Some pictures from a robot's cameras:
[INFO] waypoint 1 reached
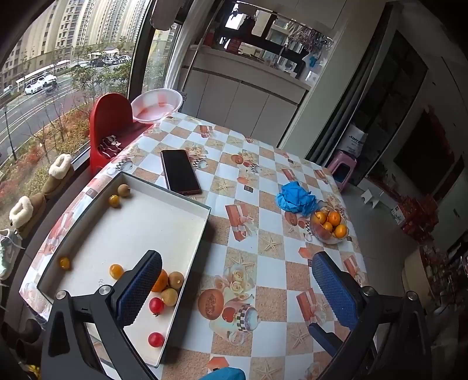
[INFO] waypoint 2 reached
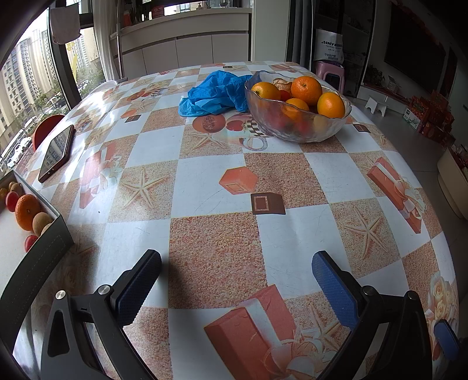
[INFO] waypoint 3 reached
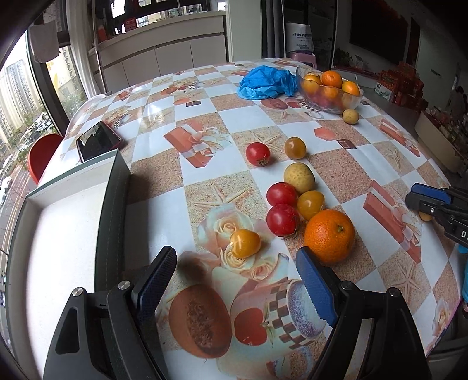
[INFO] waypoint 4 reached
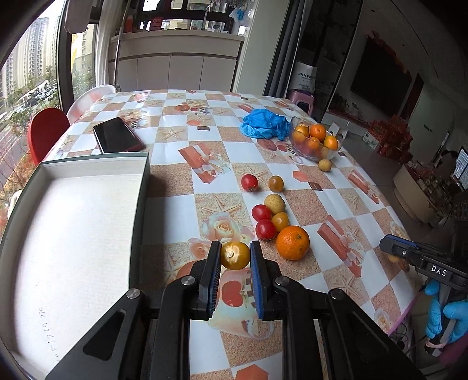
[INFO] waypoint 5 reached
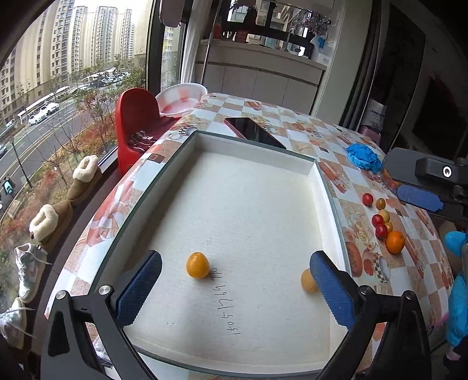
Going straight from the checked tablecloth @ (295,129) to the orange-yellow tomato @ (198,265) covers 47.3 centimetres.
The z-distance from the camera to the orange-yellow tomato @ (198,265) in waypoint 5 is 13.5 centimetres.
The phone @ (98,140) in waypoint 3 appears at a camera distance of 22.6 centimetres.
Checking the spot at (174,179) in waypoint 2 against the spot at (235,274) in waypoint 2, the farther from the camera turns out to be the spot at (174,179) in waypoint 2.
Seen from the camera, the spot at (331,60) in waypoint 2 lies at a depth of 103.4 centimetres.
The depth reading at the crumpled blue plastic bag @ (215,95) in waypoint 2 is 20.5 centimetres.
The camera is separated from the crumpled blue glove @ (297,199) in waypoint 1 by 47.0 centimetres.
